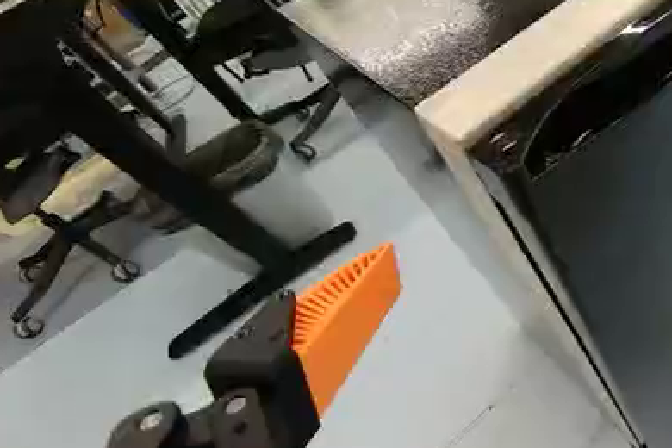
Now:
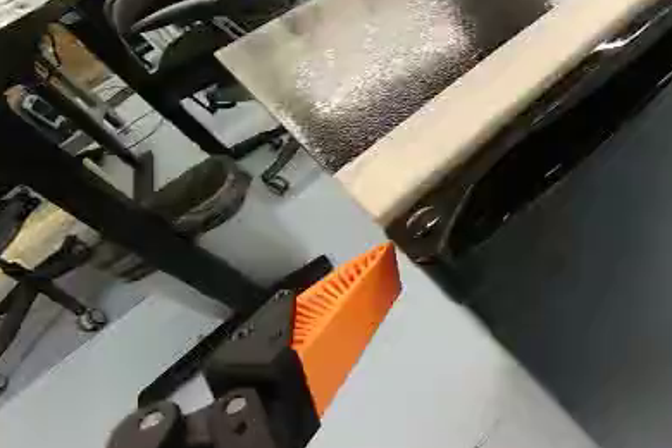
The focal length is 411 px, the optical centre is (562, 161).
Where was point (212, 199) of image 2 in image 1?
[248, 159]
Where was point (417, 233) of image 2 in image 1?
[500, 150]
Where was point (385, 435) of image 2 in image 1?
[403, 391]
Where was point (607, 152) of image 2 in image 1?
[660, 101]
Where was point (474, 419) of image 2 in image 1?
[489, 382]
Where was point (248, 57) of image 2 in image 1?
[312, 11]
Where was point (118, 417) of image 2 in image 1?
[148, 363]
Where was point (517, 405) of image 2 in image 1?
[531, 371]
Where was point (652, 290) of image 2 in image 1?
out of view
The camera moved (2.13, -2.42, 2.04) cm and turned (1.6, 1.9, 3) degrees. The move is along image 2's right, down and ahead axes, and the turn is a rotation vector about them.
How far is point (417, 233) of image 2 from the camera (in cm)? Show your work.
Same point in image 1: (500, 150)
Lens distortion: small
With the camera's turn undone = (500, 150) rotated by (-1.6, -1.9, -3) degrees = (486, 165)
Disparity in x = 486 - 417 = 69 px
Pixels from centre = 486 - 562 = -76 px
Depth = (focal length * move right - pixels from centre * move ahead) / disparity = (411 * 2.13 - (-76) * 2.04) / 69 = (875.43 - (-155.04)) / 69 = 1030.47 / 69 = 14.9 cm
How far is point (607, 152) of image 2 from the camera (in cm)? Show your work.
Same point in image 1: (660, 101)
Lens distortion: small
With the camera's turn undone = (660, 101) rotated by (-1.6, -1.9, -3) degrees = (642, 108)
Disparity in y = 108 - 152 = -44 px
Pixels from centre = 108 - 161 = -53 px
Depth = (focal length * move down - pixels from centre * move ahead) / disparity = (411 * (-2.42) - (-53) * 2.04) / (-44) = (-994.62 - (-108.12)) / (-44) = -886.5 / (-44) = 20.1 cm
